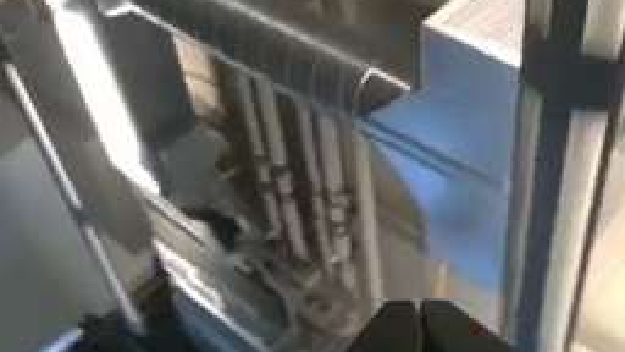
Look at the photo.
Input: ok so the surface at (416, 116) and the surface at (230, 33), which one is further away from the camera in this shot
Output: the surface at (230, 33)
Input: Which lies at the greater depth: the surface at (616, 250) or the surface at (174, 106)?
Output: the surface at (174, 106)
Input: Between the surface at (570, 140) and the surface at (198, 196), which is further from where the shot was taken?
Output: the surface at (198, 196)
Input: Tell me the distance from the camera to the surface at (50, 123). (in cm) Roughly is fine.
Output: 428 cm
